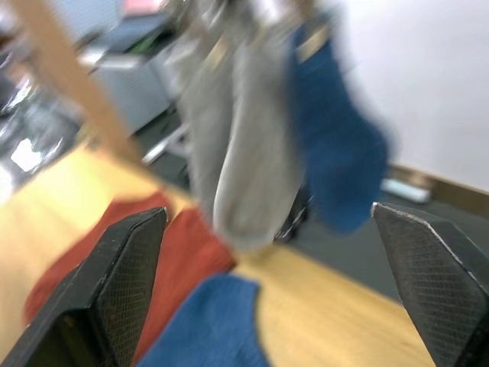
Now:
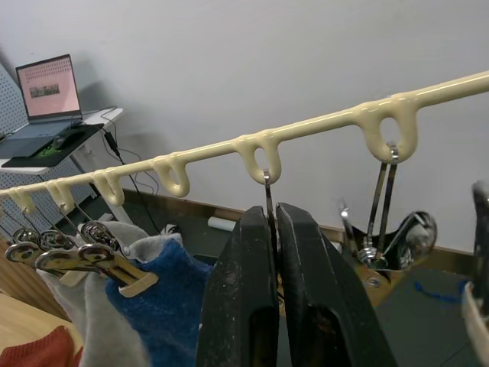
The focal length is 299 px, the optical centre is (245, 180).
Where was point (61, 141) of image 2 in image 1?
[151, 39]
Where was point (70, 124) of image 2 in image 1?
[163, 23]
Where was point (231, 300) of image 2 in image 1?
on the gripper
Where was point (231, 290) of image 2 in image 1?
on the gripper
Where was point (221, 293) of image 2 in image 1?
on the gripper
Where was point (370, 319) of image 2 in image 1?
on the gripper
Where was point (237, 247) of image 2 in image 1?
on the gripper
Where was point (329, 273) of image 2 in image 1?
on the gripper
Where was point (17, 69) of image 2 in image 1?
out of view
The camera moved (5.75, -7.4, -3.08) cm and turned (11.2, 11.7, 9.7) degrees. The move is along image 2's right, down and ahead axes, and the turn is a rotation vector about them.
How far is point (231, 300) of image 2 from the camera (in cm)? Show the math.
Same point in image 1: it moves with the camera, so can't triangulate
Estimated depth ≈ 6.1 cm
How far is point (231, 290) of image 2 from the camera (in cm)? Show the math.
Same point in image 1: it moves with the camera, so can't triangulate
Estimated depth ≈ 6.3 cm
